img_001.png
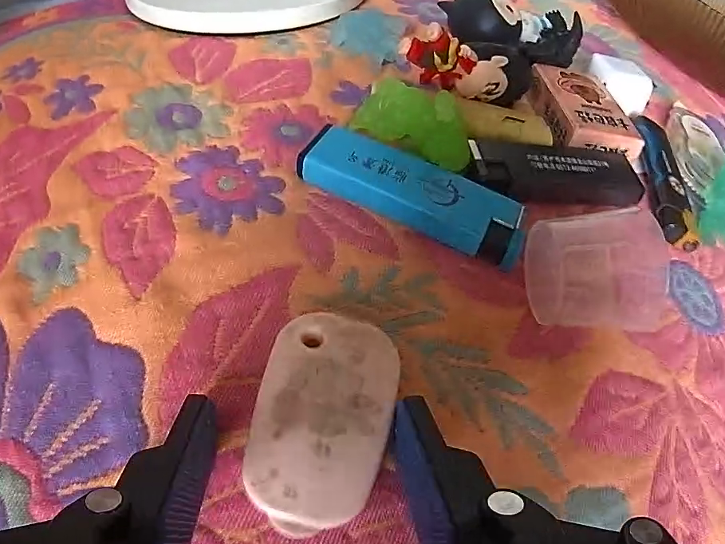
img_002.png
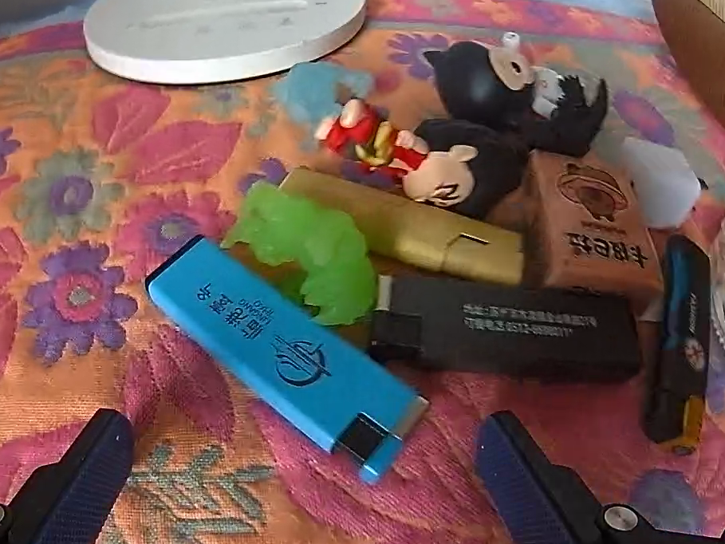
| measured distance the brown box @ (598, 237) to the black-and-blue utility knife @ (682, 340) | 44mm |
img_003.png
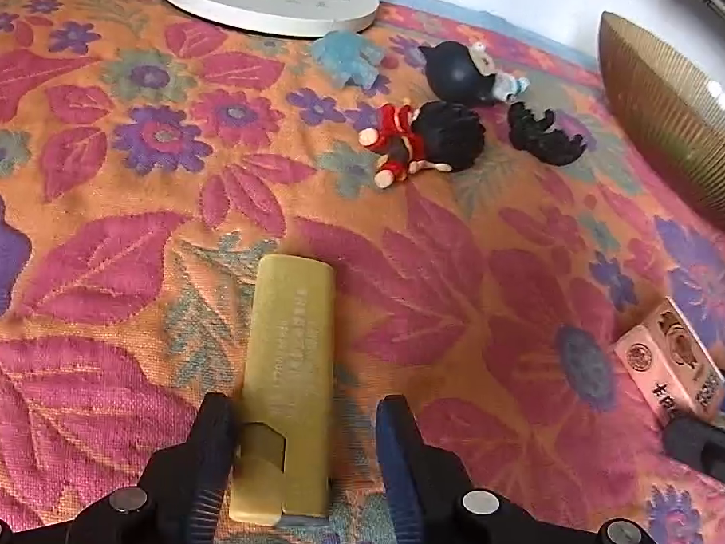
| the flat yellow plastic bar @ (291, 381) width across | 24mm |
